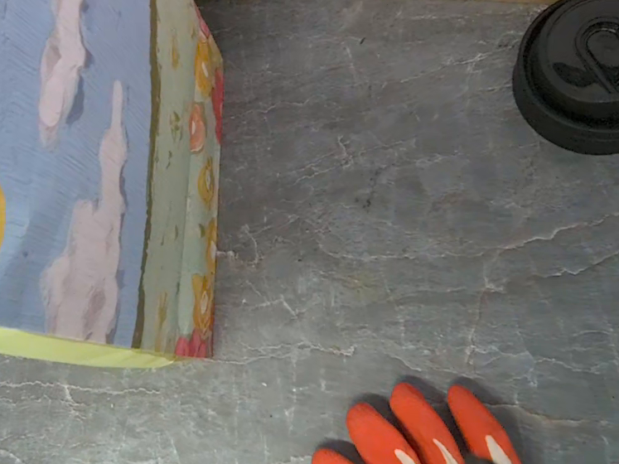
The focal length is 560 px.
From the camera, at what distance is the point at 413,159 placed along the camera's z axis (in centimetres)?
38.3

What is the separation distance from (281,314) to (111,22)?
211 mm

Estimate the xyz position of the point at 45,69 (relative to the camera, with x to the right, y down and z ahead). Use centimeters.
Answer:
(-9.0, -5.2, 17.4)

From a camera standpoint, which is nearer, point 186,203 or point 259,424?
point 186,203

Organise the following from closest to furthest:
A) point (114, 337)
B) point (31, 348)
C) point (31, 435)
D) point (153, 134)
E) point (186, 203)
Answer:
1. point (31, 348)
2. point (114, 337)
3. point (153, 134)
4. point (186, 203)
5. point (31, 435)

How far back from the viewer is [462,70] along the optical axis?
0.392m

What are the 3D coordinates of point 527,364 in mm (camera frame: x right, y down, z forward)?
(119, 68, 350)

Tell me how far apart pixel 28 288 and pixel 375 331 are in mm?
233

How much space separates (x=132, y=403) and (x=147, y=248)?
150 millimetres

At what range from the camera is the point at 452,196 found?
375 mm

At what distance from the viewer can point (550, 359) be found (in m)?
0.349

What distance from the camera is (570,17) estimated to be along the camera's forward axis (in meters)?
0.347

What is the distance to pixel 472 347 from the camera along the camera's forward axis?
1.163ft

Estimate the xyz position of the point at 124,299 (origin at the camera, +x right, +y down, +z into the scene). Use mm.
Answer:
(-83, 28, 243)

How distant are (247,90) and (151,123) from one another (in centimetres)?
15.4

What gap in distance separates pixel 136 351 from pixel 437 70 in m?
0.265

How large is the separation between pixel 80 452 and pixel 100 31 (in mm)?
275

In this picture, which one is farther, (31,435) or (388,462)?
(31,435)

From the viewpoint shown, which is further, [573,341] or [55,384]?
[55,384]

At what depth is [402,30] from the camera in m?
0.404

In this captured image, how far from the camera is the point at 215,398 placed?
1.197 ft

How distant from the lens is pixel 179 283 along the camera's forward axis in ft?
1.040

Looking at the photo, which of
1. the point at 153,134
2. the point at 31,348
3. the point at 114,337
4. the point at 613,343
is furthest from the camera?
the point at 613,343
